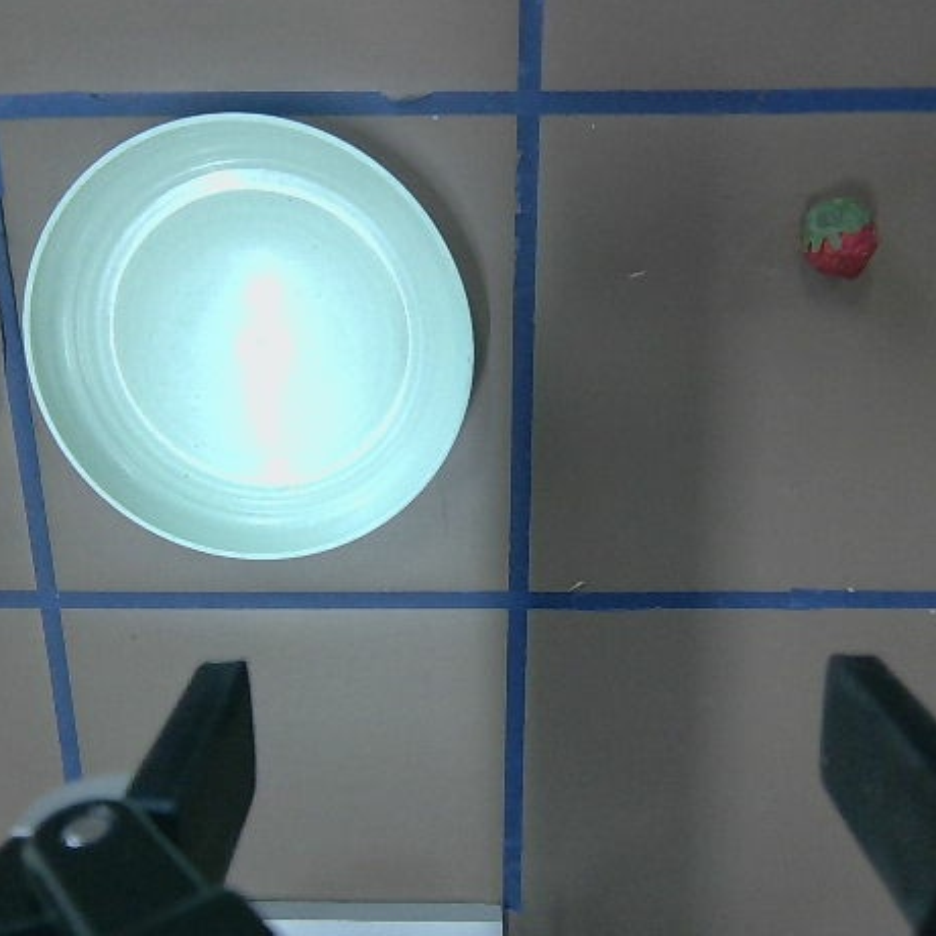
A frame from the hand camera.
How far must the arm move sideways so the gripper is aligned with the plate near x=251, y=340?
Roughly 118 millimetres to the left for the plate.
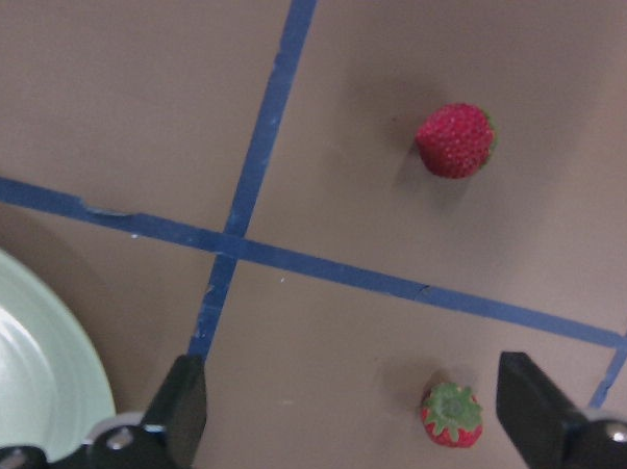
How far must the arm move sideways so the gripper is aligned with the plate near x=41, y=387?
Roughly 132 millimetres to the left for the plate.
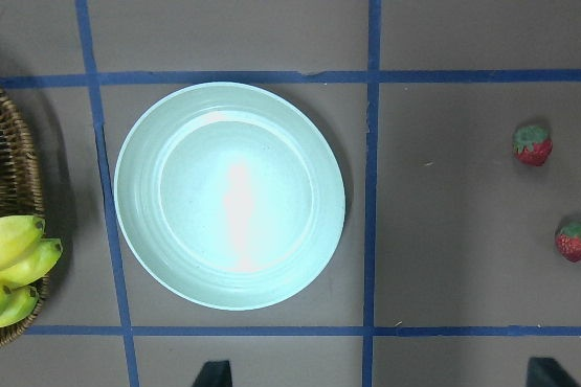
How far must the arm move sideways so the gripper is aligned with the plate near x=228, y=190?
Roughly 120 millimetres to the left for the plate.
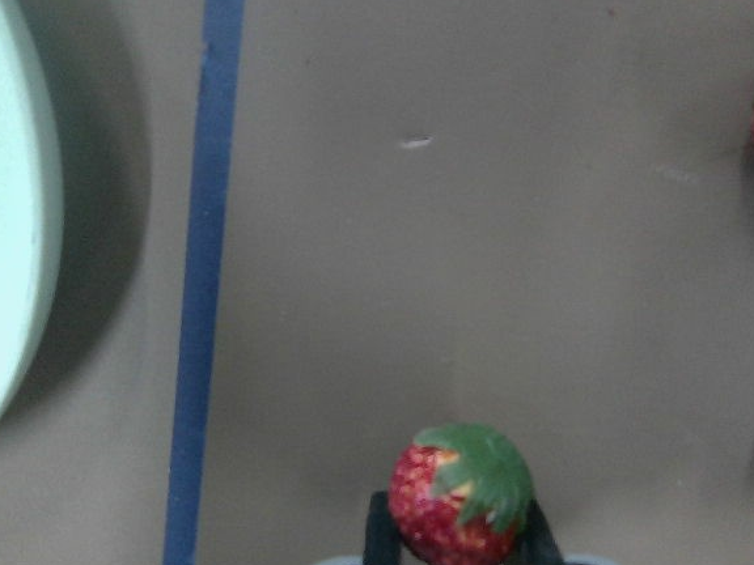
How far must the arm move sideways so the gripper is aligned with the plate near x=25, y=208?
Roughly 99 millimetres to the left for the plate.
